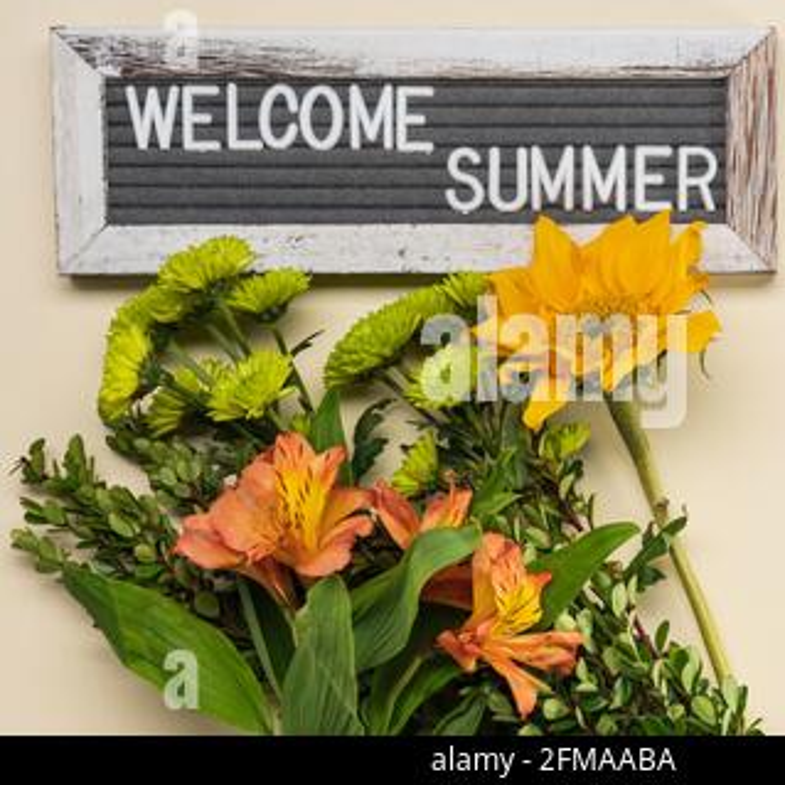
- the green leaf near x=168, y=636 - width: 1.2 in.
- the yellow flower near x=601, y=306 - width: 3.4 in.
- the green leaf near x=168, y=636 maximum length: 3.8 in.
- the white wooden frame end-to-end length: 11.4 in.
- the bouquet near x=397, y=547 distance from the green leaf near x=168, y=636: 3.8 in.
